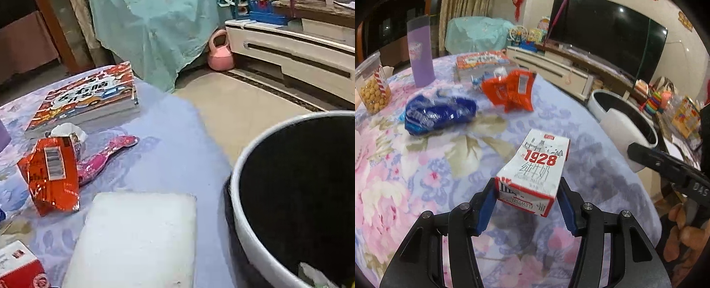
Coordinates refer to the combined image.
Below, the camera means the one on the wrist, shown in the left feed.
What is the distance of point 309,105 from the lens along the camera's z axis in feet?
4.45

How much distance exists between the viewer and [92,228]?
123 millimetres

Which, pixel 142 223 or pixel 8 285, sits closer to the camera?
pixel 142 223

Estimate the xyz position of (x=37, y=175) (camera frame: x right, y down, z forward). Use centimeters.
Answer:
(-12.1, 2.5, 25.0)

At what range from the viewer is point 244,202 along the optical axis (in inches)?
7.68

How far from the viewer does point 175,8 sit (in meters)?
1.77

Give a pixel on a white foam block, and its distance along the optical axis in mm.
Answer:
[133, 272], 105 mm

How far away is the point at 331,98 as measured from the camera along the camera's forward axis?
4.318 feet

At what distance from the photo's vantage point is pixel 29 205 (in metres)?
0.29

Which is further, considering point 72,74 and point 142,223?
point 72,74

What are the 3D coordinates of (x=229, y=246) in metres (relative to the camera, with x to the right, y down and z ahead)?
(0.033, 0.062, 0.182)

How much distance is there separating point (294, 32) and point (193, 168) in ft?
4.35

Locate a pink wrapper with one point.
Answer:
(107, 155)

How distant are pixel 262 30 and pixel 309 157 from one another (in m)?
1.45

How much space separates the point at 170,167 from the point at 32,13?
11.953ft

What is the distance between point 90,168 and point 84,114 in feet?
0.39

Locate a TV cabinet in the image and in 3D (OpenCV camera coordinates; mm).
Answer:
(343,61), at (683, -368, 1112)

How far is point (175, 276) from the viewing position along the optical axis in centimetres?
10.4

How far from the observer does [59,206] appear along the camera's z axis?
0.802ft

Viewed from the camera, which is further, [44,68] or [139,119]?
[44,68]
